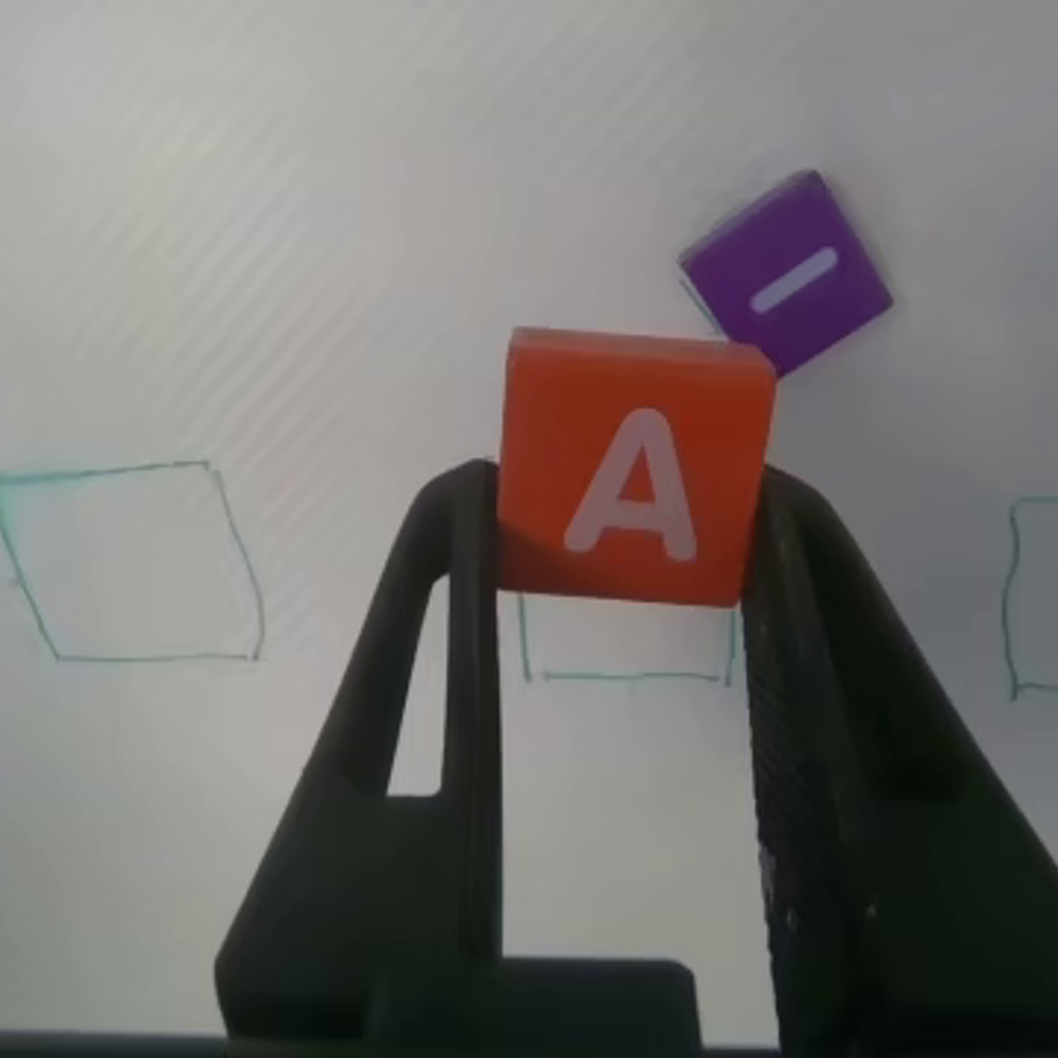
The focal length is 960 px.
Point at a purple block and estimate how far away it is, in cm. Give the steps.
Location: (780, 274)
Edges: (741, 209), (829, 344)
Size in the image = √((829 − 741)² + (344 − 209)²) = 161 px
Actual size ≈ 3.1 cm
Depth = focal length × actual size / size in the image = 960 × 3.1 / 161 = 18.5 cm
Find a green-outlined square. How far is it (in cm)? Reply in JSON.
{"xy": [51, 480], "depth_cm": 22.0}
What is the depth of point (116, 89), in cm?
18.9
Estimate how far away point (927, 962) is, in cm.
6.6
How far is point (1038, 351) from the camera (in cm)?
19.6
